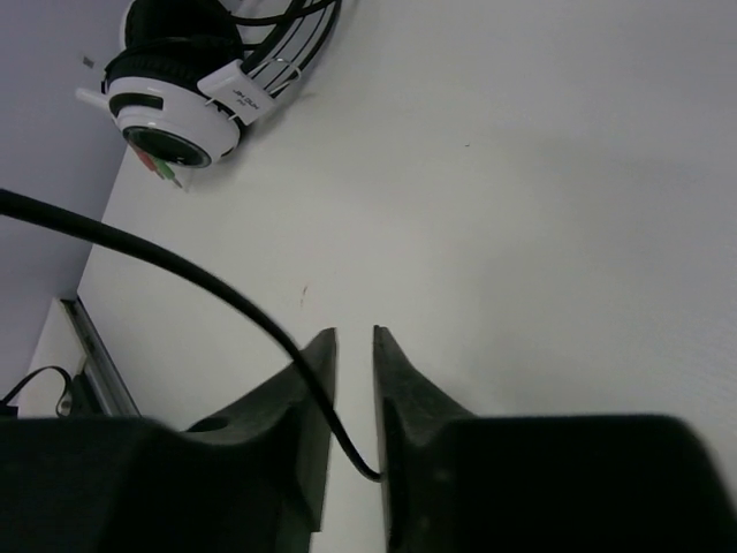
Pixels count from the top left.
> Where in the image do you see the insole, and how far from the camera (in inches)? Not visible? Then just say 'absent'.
absent
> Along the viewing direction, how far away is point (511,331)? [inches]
7.6 inches.
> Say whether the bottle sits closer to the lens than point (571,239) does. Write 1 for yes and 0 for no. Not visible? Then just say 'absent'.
absent
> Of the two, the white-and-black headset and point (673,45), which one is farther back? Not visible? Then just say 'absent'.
The white-and-black headset.
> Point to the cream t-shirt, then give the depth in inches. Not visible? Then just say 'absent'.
absent
